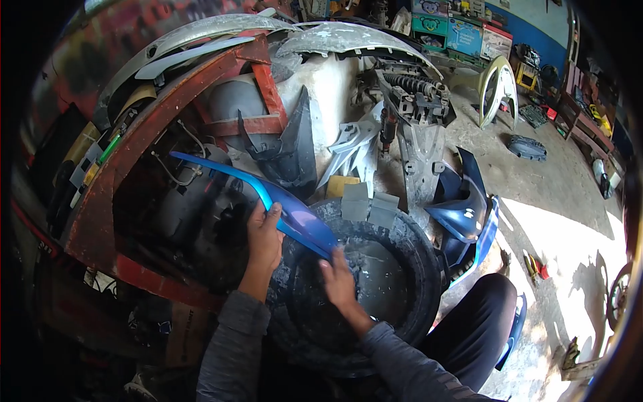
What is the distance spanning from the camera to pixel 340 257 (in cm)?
49.5

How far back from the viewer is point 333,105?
85.9 cm

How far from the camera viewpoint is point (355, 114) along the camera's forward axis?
113.5cm

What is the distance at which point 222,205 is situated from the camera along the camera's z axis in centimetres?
91.4

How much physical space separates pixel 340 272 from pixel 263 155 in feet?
1.587

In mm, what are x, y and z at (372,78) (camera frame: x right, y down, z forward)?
(277, -765, 1022)

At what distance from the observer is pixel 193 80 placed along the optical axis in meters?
0.339

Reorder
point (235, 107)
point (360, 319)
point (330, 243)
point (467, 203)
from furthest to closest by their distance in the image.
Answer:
point (235, 107)
point (467, 203)
point (330, 243)
point (360, 319)

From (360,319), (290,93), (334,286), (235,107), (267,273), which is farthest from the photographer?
(235,107)

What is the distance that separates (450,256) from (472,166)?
515 millimetres

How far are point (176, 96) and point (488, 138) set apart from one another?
146.7 cm

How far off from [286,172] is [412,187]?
0.500 meters

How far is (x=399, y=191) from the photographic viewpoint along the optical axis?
0.911 m

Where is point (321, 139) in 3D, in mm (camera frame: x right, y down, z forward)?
(-19, -317, 922)

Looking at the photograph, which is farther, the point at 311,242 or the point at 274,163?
the point at 274,163

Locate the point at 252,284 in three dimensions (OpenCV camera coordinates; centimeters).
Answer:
(-11.8, 12.4, 30.2)

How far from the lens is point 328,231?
514 millimetres

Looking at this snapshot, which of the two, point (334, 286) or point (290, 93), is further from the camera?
point (290, 93)

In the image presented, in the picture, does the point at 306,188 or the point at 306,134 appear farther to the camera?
the point at 306,188

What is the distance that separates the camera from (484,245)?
0.588 m

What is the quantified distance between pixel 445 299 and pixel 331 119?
2.918 ft

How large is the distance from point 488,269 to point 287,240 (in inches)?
30.64

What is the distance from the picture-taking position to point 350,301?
405 mm
